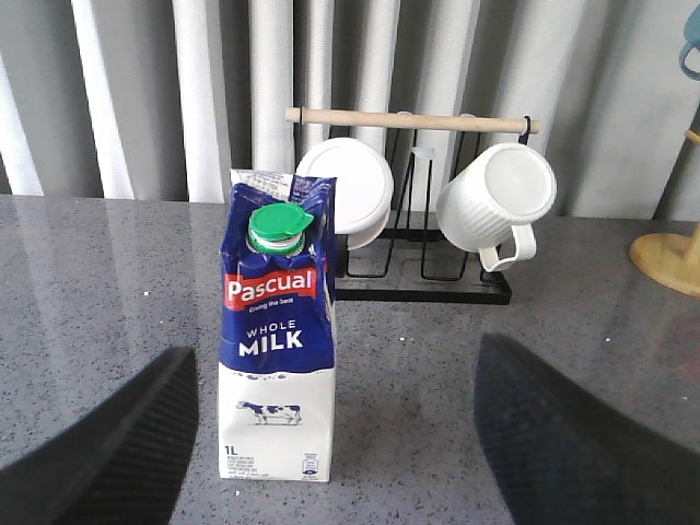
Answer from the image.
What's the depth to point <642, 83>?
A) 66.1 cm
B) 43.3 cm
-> A)
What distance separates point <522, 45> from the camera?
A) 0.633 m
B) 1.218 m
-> A)
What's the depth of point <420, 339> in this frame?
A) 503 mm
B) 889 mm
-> A)
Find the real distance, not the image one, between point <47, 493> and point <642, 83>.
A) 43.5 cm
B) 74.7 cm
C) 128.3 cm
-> B)
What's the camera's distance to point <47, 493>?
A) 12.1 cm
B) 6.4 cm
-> B)
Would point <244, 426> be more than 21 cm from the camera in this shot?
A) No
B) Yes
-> B)
